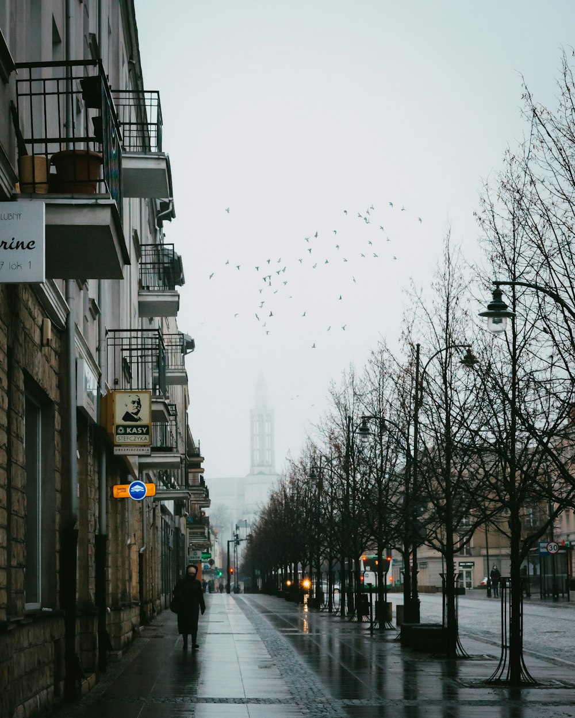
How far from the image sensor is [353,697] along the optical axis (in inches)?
570

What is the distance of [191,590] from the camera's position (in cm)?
2345

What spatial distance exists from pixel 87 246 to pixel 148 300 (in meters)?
20.0

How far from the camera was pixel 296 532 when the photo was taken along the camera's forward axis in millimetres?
59688

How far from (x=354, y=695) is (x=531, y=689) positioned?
2.65 m

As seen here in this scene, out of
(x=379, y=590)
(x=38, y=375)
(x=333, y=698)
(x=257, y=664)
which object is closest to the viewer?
(x=38, y=375)

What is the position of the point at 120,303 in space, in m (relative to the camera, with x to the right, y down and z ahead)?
(-3.44, -1.14, 23.12)

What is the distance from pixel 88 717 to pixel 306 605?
43.0 metres

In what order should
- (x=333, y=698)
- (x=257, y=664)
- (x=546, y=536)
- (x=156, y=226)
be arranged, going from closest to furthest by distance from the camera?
(x=333, y=698) → (x=257, y=664) → (x=156, y=226) → (x=546, y=536)

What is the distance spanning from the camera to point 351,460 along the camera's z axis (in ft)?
126

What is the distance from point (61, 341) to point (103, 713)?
4.46 meters

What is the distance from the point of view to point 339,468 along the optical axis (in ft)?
131

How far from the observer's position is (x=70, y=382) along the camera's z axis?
45.4 ft

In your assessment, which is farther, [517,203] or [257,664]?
[257,664]

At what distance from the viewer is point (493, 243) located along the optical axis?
682 inches

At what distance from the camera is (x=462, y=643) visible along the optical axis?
25.3 metres

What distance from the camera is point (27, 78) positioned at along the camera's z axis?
33.1ft

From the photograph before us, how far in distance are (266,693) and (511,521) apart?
5.07m

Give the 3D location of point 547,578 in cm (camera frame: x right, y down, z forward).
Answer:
(1411, 1192, 6106)

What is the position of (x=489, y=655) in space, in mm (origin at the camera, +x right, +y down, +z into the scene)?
(3891, 5706, 21625)

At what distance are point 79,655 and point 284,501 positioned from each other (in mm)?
53458

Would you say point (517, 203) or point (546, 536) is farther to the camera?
point (546, 536)
